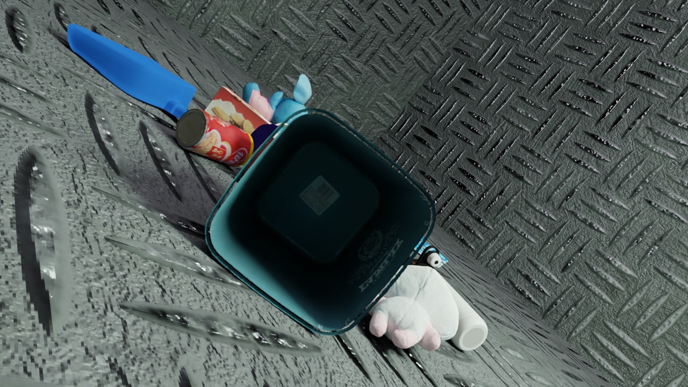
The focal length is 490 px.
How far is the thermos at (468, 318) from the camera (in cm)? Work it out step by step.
Edges: (422, 247), (481, 345)
Physical size parallel to the image plane ≈ 22.5 cm
Size in the image = sqrt((481 - 422)^2 + (345 - 247)^2) = 114 px
Distance = focal length * physical size / size in the image = 490 * 22.5 / 114 = 96.7 cm
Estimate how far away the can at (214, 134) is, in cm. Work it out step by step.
Edges: (177, 121), (249, 157)
Physical size parallel to the image plane ≈ 13.2 cm
Size in the image = sqrt((249 - 177)^2 + (157 - 121)^2) = 80 px
Distance = focal length * physical size / size in the image = 490 * 13.2 / 80 = 80.8 cm
